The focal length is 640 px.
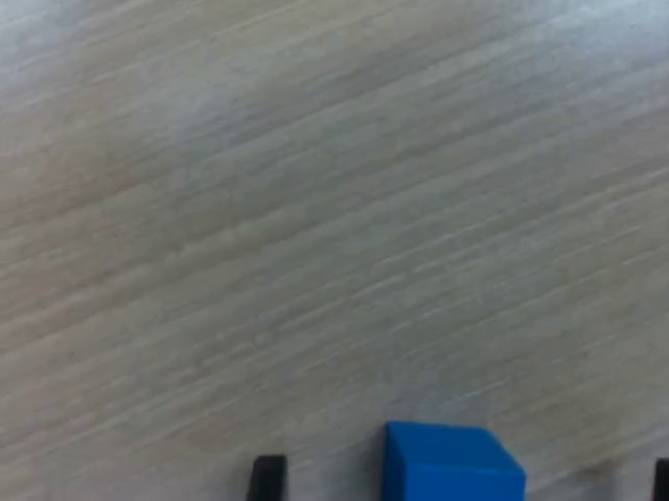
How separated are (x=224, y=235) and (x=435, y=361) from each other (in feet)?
0.194

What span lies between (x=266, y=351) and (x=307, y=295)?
0.054 ft

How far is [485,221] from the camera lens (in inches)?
5.99

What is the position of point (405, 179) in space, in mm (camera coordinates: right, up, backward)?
(17, 17, -150)

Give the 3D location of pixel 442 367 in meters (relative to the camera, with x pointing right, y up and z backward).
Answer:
(0.026, -0.028, -0.155)

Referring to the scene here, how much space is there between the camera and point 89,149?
0.471 ft

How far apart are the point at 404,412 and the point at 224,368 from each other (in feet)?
0.147

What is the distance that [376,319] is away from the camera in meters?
0.153

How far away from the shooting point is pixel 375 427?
0.156 m

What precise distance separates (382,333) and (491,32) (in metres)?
0.074

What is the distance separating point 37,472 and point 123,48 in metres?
0.099

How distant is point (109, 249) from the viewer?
0.146m

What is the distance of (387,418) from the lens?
0.156 m

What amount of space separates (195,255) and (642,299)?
0.108 meters

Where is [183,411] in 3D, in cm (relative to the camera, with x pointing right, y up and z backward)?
(-3.5, -3.8, -15.2)

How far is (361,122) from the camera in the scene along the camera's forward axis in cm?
14.7

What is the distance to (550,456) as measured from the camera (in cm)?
16.0

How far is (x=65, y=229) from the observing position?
0.476 feet
